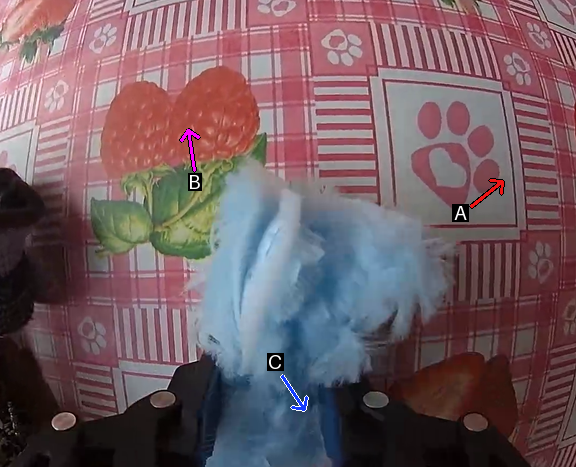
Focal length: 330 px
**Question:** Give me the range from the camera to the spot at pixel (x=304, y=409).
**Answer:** ~0.088 m

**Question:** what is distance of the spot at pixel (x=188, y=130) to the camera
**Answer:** ~0.132 m

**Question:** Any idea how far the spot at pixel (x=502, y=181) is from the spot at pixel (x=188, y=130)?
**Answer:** ~0.138 m

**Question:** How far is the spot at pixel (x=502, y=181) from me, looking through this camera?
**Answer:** ~0.123 m

